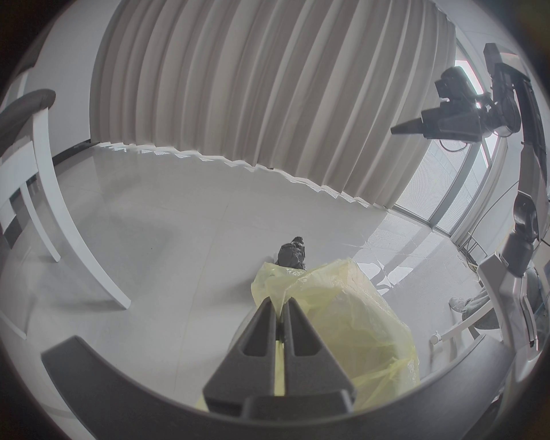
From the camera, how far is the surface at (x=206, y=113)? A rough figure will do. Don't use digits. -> eighty-seven centimetres
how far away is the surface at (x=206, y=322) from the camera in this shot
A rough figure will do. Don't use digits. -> thirty centimetres
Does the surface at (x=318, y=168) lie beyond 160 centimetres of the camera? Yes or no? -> no
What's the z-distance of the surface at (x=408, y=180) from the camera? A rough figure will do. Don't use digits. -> one hundred fifteen centimetres
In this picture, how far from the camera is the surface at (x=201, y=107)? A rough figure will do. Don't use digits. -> eighty-seven centimetres
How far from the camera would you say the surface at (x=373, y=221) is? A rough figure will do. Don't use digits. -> one hundred six centimetres
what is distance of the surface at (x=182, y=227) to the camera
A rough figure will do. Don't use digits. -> fifty centimetres
